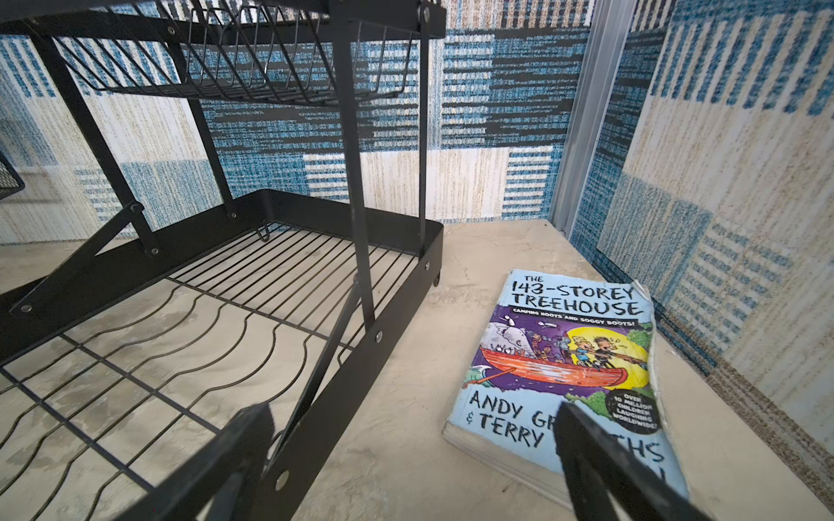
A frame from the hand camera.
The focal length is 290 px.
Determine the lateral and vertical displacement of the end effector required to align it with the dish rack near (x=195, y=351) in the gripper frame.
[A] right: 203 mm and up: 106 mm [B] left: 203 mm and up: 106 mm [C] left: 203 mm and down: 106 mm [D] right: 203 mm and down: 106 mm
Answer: C
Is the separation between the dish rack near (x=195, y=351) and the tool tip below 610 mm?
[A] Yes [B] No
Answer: A
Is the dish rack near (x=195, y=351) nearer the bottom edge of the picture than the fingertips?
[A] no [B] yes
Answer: A
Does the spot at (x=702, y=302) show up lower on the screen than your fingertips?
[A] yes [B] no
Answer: B
